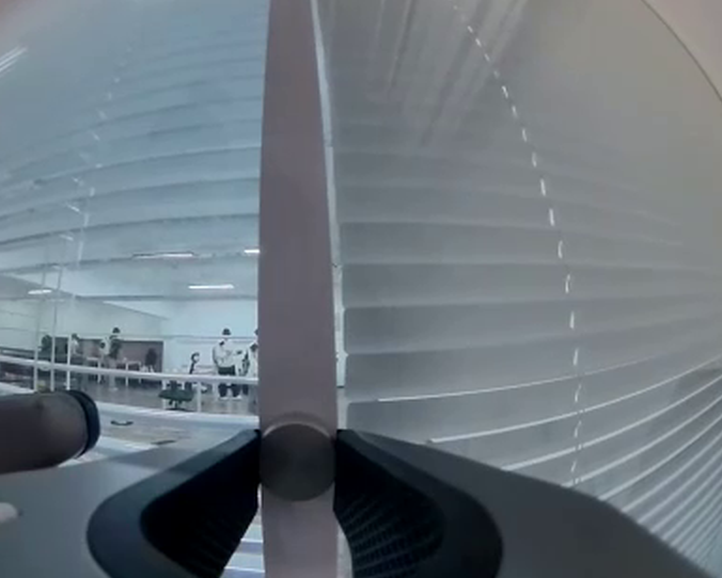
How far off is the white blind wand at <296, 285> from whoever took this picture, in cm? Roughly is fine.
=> 11 centimeters
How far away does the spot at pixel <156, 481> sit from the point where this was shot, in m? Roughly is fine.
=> 0.05 meters
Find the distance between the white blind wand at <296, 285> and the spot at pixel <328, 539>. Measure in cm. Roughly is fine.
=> 11 centimeters
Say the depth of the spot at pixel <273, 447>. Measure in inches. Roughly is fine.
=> 4 inches
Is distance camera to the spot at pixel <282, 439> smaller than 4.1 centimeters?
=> no
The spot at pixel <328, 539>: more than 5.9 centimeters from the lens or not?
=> yes
